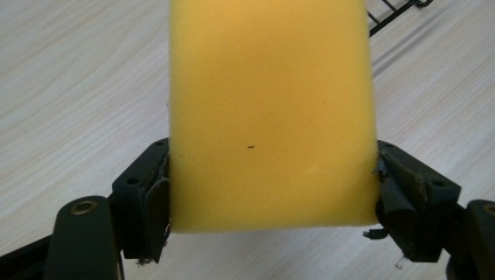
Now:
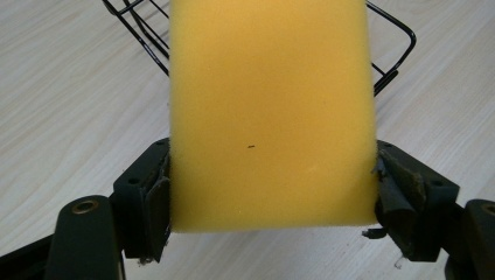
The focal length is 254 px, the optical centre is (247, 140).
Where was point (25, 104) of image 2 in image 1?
out of view
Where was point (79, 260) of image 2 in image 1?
on the gripper
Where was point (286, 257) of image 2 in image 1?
hidden
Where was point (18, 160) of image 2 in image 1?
[77, 43]
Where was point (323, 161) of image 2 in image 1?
moved
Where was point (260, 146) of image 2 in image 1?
moved
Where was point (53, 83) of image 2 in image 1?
out of view
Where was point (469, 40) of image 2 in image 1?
out of view
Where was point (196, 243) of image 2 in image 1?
hidden
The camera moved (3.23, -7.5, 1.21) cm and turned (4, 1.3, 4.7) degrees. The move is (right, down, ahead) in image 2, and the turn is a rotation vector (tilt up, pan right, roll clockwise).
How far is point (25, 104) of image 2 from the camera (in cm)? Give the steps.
Match in image 1: out of view, so can't triangulate
Depth ≈ 23.1 cm
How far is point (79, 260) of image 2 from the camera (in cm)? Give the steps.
Match in image 1: it moves with the camera, so can't triangulate
Depth ≈ 4.9 cm
